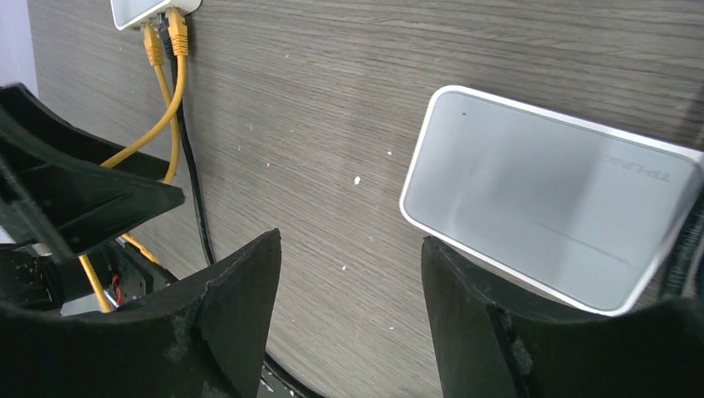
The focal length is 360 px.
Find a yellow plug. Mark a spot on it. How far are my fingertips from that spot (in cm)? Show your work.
Where the fingertips would meet: at (346, 240), depth ≈ 14.9 cm
Yellow plug: at (153, 45), depth ≈ 30.1 cm
Forward = object depth - fingertip depth = 30.1 - 14.9 = 15.2 cm
Right of the fingertips ≈ -16.7 cm
Down from the fingertips ≈ -14.8 cm
Distance = √(forward² + right² + down²) = √(15.2² + (-16.7)² + (-14.8)²) = 27.0 cm
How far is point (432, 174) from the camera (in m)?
0.170
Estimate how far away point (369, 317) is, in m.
0.239
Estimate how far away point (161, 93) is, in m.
0.336
